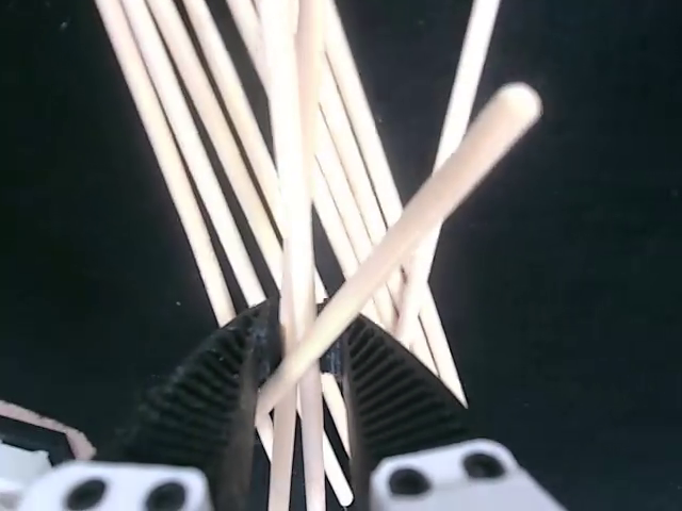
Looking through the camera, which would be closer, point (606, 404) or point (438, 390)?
point (438, 390)

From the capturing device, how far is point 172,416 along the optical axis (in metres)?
0.090

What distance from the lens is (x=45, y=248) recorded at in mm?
145

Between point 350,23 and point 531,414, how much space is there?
0.143 m

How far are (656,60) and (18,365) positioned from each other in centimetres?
21.5

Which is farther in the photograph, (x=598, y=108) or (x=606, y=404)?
(x=606, y=404)

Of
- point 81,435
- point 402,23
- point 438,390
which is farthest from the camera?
point 81,435

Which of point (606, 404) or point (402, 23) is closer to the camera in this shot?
point (402, 23)

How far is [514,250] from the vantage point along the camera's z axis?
15.0cm

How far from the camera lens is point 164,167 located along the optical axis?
136 mm

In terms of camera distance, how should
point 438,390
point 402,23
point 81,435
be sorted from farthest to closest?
point 81,435, point 402,23, point 438,390

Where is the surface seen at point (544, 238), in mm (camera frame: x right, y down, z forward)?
(60, -5, 149)

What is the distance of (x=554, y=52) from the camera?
130 millimetres

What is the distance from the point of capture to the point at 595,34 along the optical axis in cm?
12.8

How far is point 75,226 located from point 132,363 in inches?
1.91

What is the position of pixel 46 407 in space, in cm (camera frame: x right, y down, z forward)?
(-10.5, 5.2, 16.5)

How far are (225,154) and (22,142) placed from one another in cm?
5.6

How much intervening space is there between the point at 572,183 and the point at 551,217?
11 millimetres

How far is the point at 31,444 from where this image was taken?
16.3 centimetres

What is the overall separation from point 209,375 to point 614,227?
0.411 ft

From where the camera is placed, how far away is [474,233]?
0.485 ft

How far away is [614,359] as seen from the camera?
166mm

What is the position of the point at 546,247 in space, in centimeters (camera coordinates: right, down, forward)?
(6.1, -0.3, 15.0)
